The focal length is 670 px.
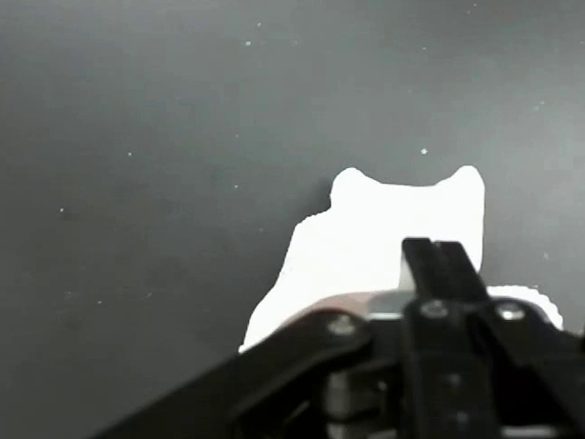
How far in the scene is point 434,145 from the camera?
382 mm

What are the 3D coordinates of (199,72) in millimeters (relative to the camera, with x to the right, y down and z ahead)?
(-54, -86, 390)

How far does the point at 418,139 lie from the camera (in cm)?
38.2

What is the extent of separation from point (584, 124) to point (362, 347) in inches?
12.22

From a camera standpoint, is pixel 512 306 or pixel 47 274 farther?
pixel 47 274

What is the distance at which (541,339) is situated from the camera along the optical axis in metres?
0.117

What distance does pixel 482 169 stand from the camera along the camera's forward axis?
1.246ft

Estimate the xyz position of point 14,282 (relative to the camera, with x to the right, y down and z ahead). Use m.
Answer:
(-0.161, 0.036, 0.394)

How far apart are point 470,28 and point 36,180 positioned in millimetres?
267

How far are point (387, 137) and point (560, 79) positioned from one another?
0.346 feet

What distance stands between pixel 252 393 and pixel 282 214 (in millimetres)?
286

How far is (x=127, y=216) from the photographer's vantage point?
0.391 m

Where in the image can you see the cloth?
(367, 233)

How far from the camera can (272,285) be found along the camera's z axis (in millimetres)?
385

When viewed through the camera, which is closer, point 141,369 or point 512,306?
point 512,306

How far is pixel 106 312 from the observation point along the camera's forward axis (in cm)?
39.1

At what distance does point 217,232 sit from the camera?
388 millimetres

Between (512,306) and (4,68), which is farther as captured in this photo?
(4,68)
